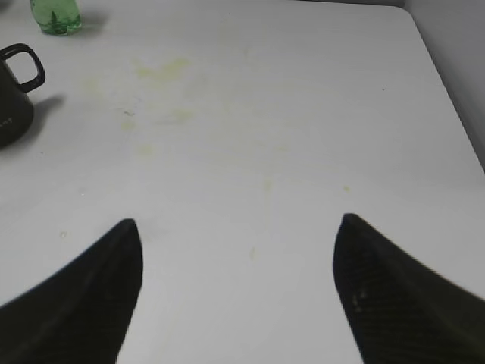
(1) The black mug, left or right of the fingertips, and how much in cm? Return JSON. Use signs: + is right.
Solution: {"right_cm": -23}
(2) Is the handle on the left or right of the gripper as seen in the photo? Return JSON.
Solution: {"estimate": "left"}
